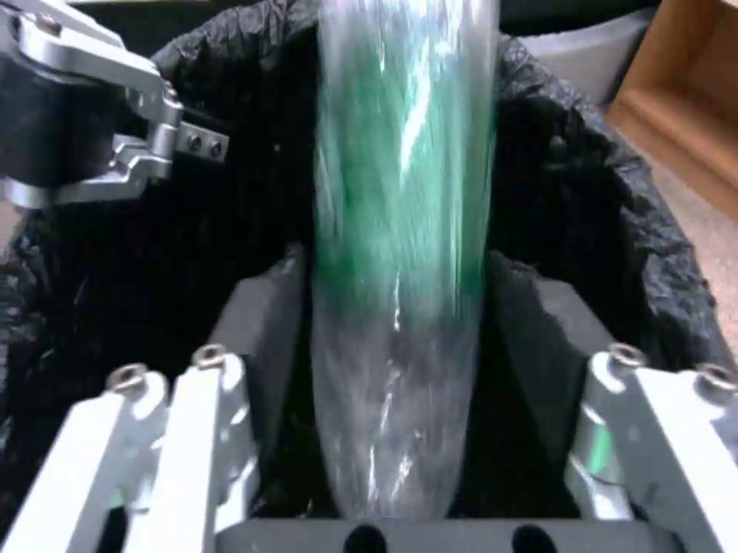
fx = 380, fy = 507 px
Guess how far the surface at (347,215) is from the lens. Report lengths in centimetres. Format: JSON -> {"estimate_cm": 12.2}
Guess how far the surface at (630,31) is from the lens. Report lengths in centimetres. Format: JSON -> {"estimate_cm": 92.5}
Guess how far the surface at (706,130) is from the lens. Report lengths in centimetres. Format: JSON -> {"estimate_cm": 93.1}
